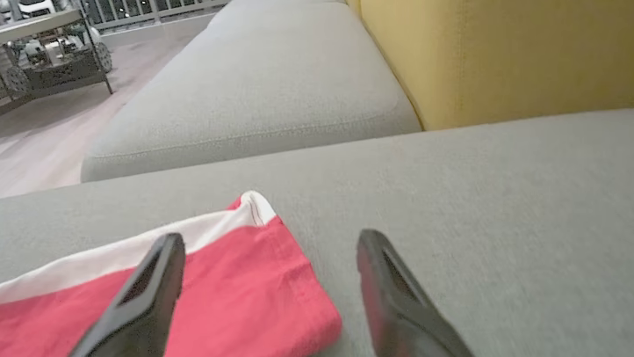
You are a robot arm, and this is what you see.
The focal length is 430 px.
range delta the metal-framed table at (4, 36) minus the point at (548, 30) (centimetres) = 117.3
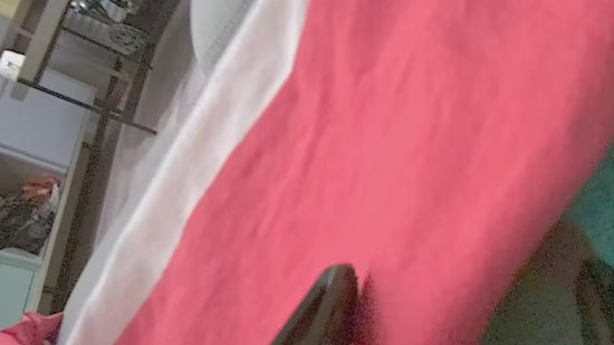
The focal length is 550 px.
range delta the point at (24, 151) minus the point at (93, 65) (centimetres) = -36.9
